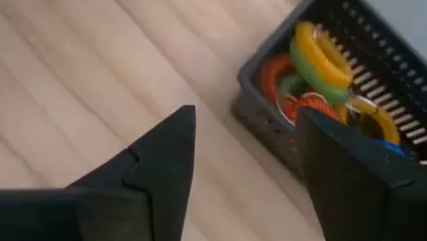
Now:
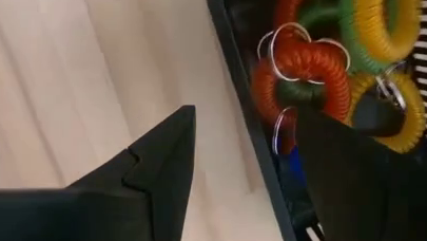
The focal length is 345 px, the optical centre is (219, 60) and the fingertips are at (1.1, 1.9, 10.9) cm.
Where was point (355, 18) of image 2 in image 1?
[314, 65]
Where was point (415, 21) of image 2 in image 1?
[343, 56]
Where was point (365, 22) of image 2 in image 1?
[321, 66]
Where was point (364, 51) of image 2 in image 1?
[330, 86]
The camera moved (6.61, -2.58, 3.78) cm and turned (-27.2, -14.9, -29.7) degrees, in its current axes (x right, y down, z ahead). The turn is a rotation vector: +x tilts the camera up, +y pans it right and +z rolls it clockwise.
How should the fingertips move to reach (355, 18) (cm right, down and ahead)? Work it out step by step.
Match in image 1: (314, 65)
Lens distortion: small
With the camera's turn undone = (314, 65) rotated by (27.2, 14.9, 29.7) degrees = (458, -27)
Disparity in x = 458 − 355 = 103 px
Pixels from centre = 458 − 219 = 239 px
Depth = (focal length × move right − pixels from centre × move ahead) ÷ disparity = (345 × 6.61 − 239 × 3.78) ÷ 103 = (2280.45 − 903.42) ÷ 103 = 1377.03 ÷ 103 = 13.4 cm
Right of the camera = (x − centre x) × depth ÷ focal length = (355 − 219) × 13.4 ÷ 345 = 5.3 cm
Down from the camera = (y − centre y) × depth ÷ focal length = (18 − 60) × 13.4 ÷ 345 = -1.6 cm
From the fingertips = (right, down, depth) − fingertips = (5.3, -1.6, 13.4) − (1.1, 1.9, 10.9) = (4.2, -3.5, 2.5) cm
Is that point where the fingertips would close? no
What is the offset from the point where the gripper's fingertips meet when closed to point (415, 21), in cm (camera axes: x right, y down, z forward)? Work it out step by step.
Match in image 1: (343, 56)
Lens distortion: small
With the camera's turn undone = (343, 56) rotated by (27.2, 14.9, 29.7) degrees = (500, -19)
Disparity in x = 500 − 415 = 85 px
Pixels from centre = 500 − 219 = 281 px
Depth = (focal length × move right − pixels from centre × move ahead) ÷ disparity = (345 × 6.61 − 281 × 3.78) ÷ 85 = (2280.45 − 1062.18) ÷ 85 = 1218.27 ÷ 85 = 14.3 cm
Right of the camera = (x − centre x) × depth ÷ focal length = (415 − 219) × 14.3 ÷ 345 = 8.1 cm
Down from the camera = (y − centre y) × depth ÷ focal length = (21 − 60) × 14.3 ÷ 345 = -1.6 cm
From the fingertips = (right, down, depth) − fingertips = (8.1, -1.6, 14.3) − (1.1, 1.9, 10.9) = (7.0, -3.5, 3.4) cm
Is that point where the fingertips would close? no
